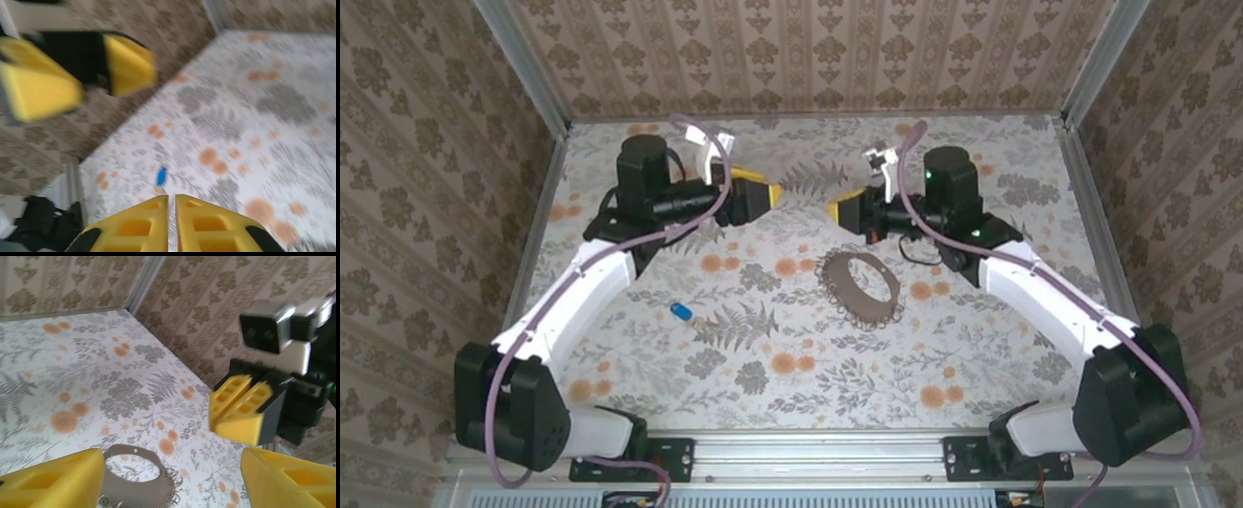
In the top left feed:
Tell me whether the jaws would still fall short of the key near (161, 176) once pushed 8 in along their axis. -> yes
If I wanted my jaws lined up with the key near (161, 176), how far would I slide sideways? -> 1.7 cm to the left
